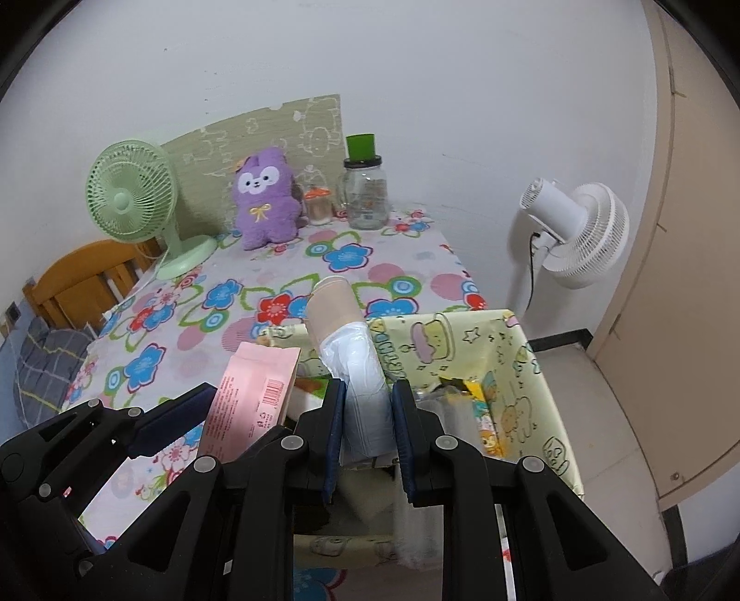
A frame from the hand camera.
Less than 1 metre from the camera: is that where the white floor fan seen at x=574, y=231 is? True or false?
true
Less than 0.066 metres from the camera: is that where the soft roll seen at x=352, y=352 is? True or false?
false
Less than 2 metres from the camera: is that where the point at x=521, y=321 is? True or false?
true
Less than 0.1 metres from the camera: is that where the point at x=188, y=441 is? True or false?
false
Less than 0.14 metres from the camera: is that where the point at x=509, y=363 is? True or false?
false
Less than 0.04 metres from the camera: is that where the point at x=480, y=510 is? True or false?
false
